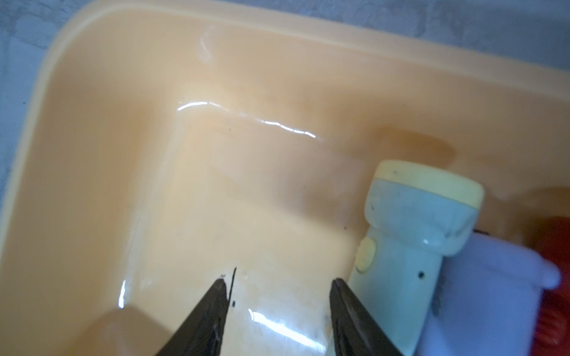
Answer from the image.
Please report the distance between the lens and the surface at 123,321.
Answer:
Maybe 0.164 m.
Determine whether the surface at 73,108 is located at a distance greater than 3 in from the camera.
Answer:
yes
